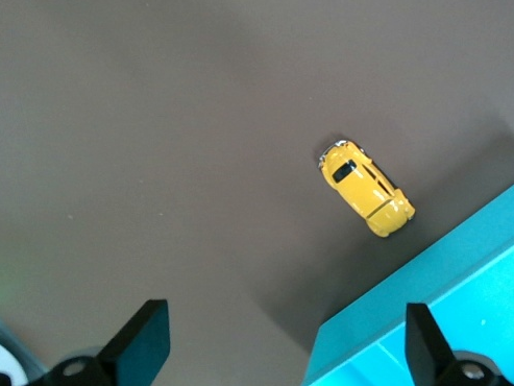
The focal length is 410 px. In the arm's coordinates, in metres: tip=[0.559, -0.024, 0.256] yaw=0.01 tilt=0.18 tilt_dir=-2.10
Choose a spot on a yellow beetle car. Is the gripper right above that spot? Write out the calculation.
Yellow beetle car: at (350, 172)
Going straight down, the gripper lands at: (327, 158)
Gap right in the picture ≈ 0.024 m
Gap up in the picture ≈ -0.009 m
Picture right, in the arm's axes = (cos(yaw), sin(yaw)) = (cos(0.01), sin(0.01)) = (1.000, 0.010)
Picture up, in the arm's axes = (-sin(yaw), cos(yaw)) = (-0.010, 1.000)
Move = gap right · picture right + gap up · picture up = 0.024 · (1.000, 0.010) + (-0.009) · (-0.010, 1.000) = (0.024, -0.009) m
Target = tip + move = (0.559, -0.024) + (0.024, -0.009) = (0.583, -0.033) m
Length of the move = √(0.024² + (-0.009)²) = 0.026 m
Lined up (within 0.02 m)? 0.026 ≥ 0.02, so no
